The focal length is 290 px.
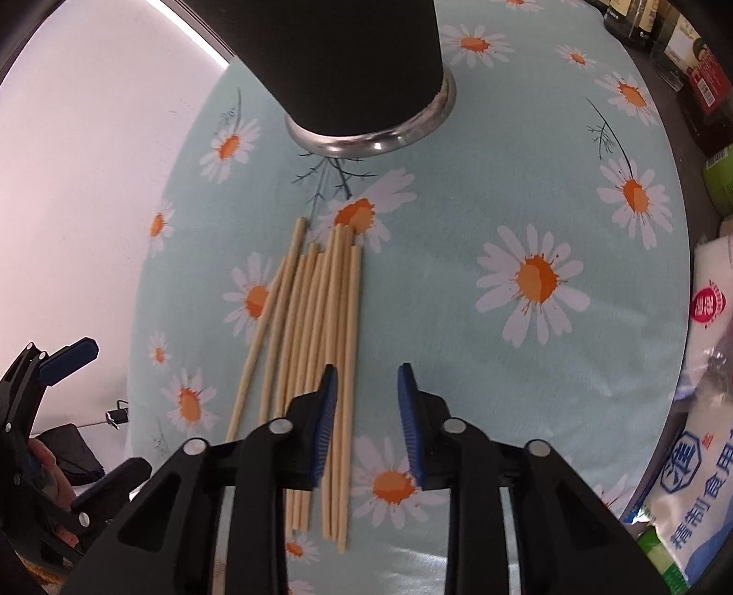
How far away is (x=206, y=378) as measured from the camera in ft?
0.561

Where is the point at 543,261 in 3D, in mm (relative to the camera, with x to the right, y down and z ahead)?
(88, -18, 123)

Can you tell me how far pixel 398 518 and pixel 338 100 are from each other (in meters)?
0.229

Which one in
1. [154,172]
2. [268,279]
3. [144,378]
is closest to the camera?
[268,279]

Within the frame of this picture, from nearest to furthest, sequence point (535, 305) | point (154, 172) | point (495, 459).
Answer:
point (495, 459)
point (535, 305)
point (154, 172)

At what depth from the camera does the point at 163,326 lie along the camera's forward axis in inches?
7.43

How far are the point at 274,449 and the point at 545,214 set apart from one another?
6.14 inches

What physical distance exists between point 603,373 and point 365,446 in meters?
0.135

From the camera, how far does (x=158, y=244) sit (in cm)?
20.0

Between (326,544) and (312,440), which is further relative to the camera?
(326,544)

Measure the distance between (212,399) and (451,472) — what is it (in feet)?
0.554

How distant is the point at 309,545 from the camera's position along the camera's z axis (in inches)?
5.53

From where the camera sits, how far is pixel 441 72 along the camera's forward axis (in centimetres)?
12.6

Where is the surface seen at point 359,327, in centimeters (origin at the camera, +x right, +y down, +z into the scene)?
(-0.4, 1.5, 14.5)

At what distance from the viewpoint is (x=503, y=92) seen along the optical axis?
5.23 inches

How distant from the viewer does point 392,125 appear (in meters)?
0.140

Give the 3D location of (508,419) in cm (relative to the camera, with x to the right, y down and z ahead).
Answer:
(7.1, 6.0, 12.0)

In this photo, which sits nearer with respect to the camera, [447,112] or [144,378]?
[447,112]

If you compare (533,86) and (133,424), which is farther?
(133,424)

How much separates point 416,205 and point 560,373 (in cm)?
11.4

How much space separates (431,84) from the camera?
0.404 feet

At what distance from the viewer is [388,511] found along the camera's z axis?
131 millimetres

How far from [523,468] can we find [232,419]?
0.168 m
